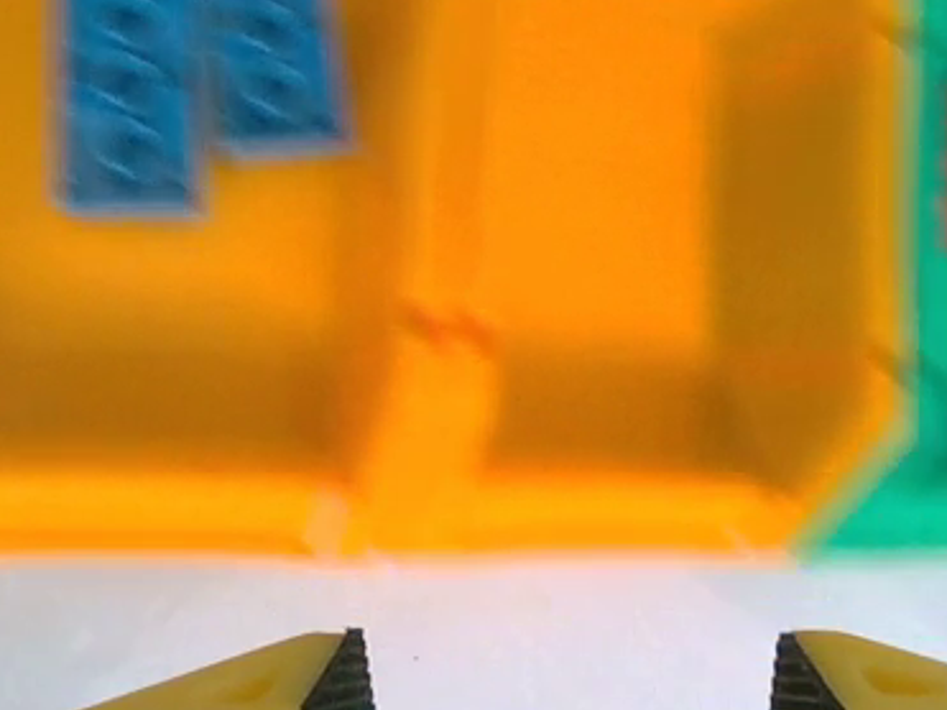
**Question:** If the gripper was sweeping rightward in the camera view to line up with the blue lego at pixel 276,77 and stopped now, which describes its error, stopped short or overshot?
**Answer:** overshot

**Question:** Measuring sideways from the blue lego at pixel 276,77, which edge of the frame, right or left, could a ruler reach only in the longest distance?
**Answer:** right

